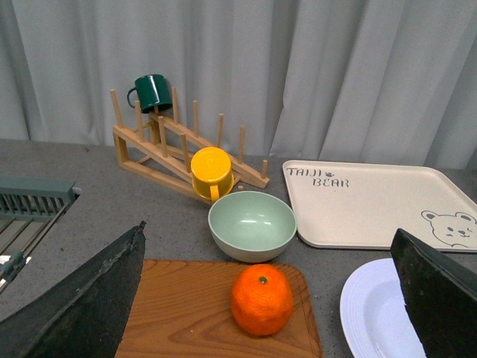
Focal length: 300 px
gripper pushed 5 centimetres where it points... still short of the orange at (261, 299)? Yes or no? yes
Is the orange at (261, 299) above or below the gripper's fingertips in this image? below
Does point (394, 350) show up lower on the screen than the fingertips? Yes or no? yes
